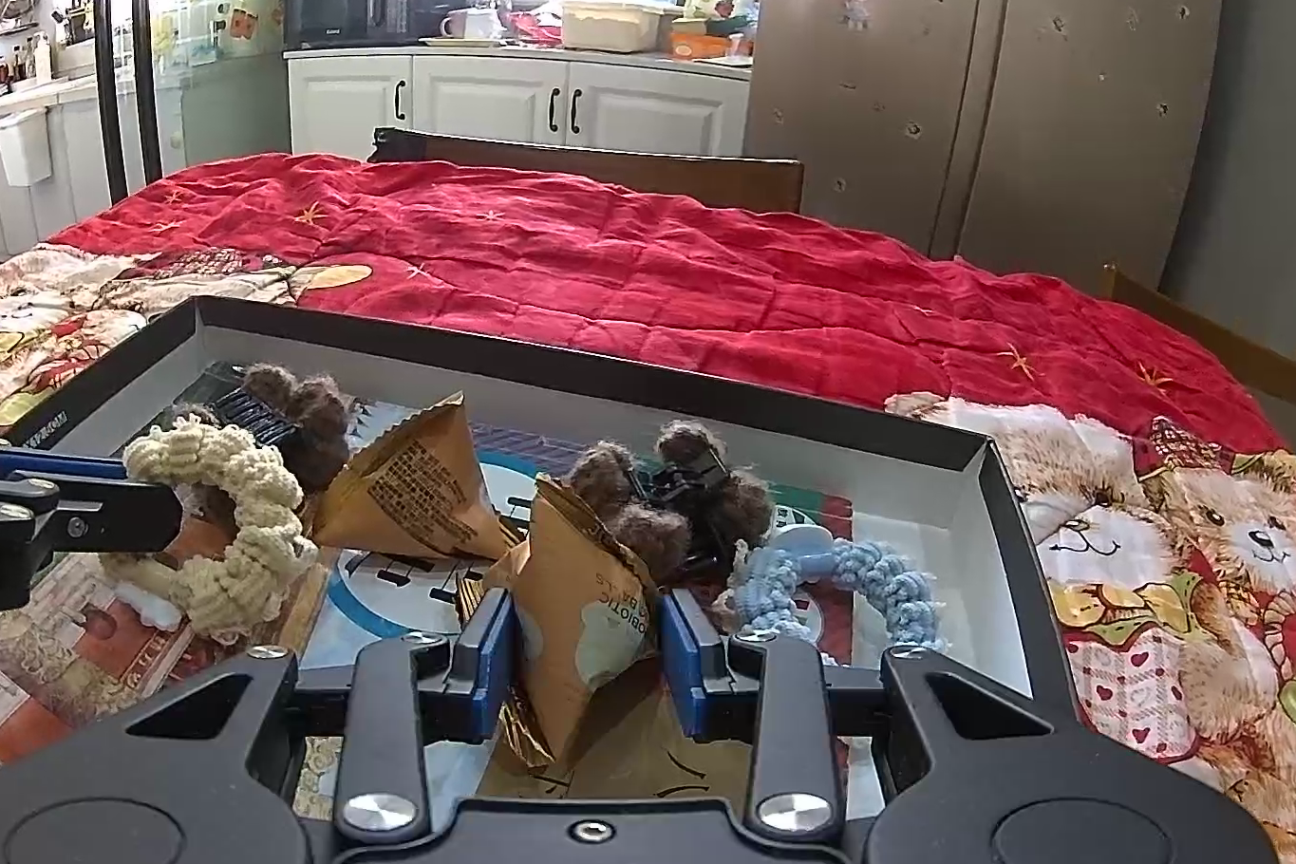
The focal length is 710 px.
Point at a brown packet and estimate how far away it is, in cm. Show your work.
Position in the image: (412, 494)
Edges: (313, 531), (482, 474)
Size in the image = sqrt((482 - 313)^2 + (531 - 474)^2) = 178 px
Physical size ≈ 5.1 cm
Distance = focal length * physical size / size in the image = 710 * 5.1 / 178 = 20.3 cm
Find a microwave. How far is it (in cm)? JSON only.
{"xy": [338, 1], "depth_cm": 165.7}
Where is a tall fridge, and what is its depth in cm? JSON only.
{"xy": [986, 35], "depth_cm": 96.8}
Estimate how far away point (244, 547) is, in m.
0.17
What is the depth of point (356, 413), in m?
0.26
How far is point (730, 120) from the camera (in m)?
1.53
